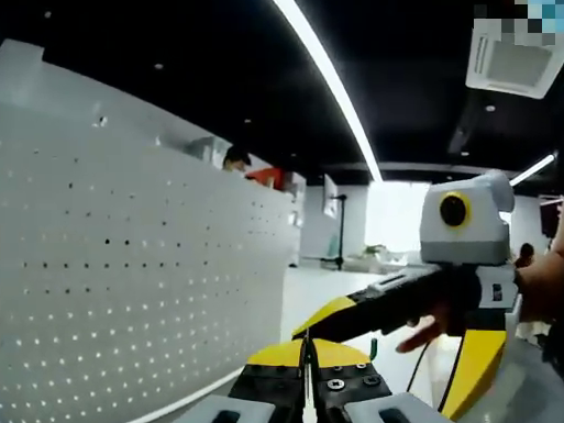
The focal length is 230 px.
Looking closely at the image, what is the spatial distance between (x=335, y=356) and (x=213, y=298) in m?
0.296

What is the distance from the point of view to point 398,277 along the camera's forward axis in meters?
0.154

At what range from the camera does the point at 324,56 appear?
1.701 m

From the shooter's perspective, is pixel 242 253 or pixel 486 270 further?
pixel 242 253

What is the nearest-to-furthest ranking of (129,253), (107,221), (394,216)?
(107,221)
(129,253)
(394,216)

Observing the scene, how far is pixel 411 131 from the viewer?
10.743 ft

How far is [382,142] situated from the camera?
3915 mm

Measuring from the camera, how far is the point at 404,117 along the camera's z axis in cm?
294.0

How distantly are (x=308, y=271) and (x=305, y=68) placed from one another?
2145mm

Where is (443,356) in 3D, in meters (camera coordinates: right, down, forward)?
(0.394, 0.354, 0.390)

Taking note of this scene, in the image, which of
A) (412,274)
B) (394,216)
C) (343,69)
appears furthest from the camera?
(394,216)

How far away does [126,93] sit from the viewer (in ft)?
6.897

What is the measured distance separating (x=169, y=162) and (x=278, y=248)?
1.005 feet

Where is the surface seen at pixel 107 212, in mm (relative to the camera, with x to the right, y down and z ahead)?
(-186, -3, 197)

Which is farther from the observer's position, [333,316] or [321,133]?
[321,133]

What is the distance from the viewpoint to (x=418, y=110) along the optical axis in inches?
104.67

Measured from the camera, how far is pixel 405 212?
4.946 metres

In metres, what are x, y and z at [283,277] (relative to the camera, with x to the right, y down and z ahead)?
(0.001, 0.150, 0.520)

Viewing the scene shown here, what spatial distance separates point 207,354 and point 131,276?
18.5cm

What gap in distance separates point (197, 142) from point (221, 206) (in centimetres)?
292.9

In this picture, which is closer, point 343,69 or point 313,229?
point 343,69

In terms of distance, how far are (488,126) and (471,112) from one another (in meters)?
0.633

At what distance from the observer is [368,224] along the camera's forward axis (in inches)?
206.75
